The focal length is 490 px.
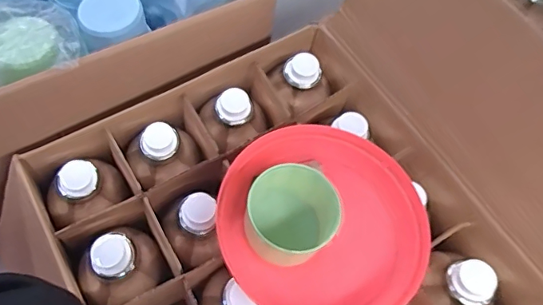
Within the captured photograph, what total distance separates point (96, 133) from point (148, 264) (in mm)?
185

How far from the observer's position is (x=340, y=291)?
0.568 m

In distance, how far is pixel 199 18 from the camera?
66.1 centimetres

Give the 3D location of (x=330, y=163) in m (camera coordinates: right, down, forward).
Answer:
(0.071, 0.013, 0.608)

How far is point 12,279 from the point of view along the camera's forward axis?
1.090ft

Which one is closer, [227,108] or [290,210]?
[290,210]

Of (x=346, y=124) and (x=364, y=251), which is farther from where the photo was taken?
(x=346, y=124)

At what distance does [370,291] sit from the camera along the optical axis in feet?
1.840

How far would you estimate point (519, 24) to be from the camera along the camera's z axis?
22.10 inches

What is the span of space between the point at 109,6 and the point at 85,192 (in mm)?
271

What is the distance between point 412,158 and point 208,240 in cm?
28.3

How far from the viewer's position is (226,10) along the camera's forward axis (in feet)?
2.236

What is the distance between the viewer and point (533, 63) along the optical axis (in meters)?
0.576

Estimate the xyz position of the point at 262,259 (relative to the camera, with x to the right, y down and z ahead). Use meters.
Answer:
(-0.012, 0.124, 0.579)

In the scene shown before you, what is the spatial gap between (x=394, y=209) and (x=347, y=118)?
13.7 cm

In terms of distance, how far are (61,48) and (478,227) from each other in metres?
0.573

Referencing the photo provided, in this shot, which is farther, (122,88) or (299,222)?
(122,88)

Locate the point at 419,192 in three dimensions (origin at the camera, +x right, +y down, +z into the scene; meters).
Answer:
(0.176, 0.046, 0.614)

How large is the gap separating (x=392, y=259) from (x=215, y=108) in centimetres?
29.4

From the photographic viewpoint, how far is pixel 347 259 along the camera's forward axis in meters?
0.580

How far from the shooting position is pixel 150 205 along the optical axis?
59.6cm
